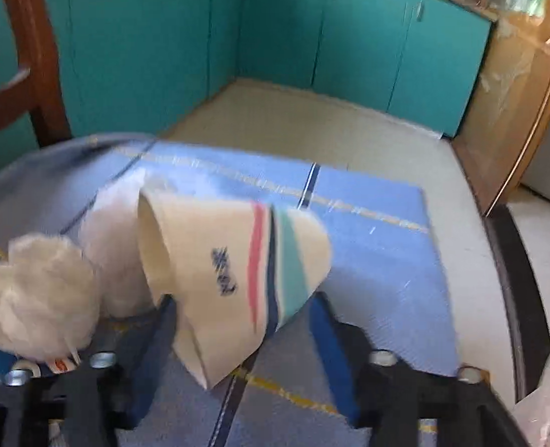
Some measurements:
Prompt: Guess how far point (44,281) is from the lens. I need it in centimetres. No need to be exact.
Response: 10

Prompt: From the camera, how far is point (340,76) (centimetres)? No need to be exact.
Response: 144

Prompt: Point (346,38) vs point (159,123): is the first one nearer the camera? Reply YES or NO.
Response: NO

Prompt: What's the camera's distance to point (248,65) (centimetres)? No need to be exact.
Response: 151

